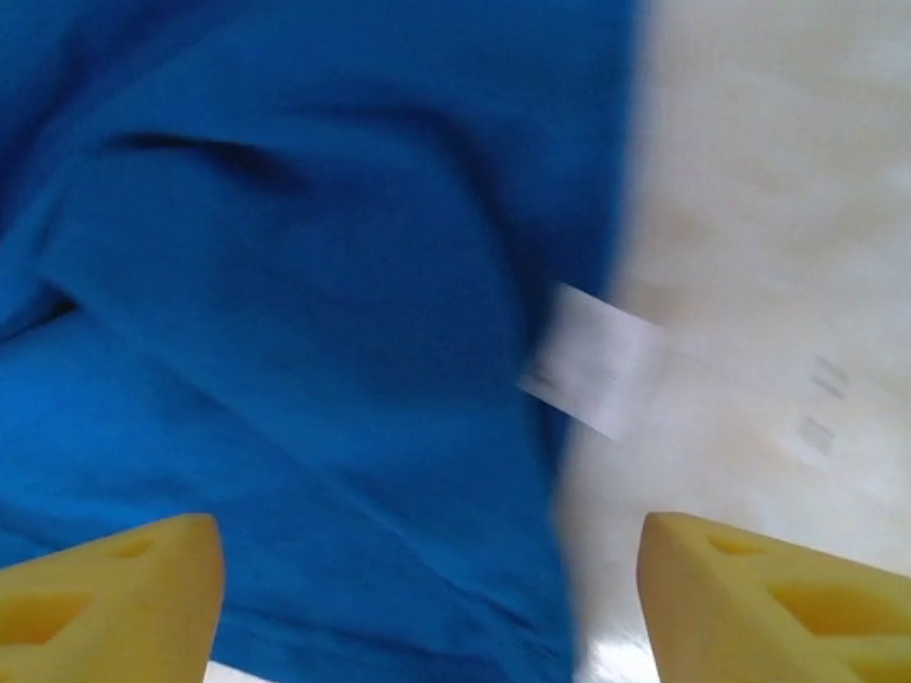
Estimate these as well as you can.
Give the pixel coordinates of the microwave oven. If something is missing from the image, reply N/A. N/A
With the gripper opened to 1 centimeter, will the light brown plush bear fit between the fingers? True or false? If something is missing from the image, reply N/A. N/A
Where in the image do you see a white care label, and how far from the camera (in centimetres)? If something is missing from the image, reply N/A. column 594, row 361, 17.6 centimeters
